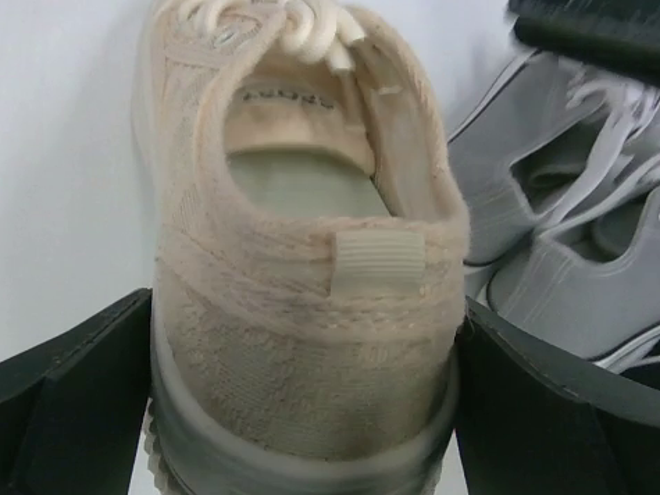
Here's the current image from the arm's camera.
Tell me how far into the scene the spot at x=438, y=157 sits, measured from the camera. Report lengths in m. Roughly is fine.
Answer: 0.13 metres
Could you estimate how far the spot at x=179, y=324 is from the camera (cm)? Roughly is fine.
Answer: 11 centimetres
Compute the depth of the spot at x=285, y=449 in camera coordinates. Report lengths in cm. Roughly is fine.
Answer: 10 centimetres
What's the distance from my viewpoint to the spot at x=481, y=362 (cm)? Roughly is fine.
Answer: 11 centimetres
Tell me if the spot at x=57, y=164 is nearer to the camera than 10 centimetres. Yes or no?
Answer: no
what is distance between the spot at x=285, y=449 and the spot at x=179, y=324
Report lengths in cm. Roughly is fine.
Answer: 3 centimetres
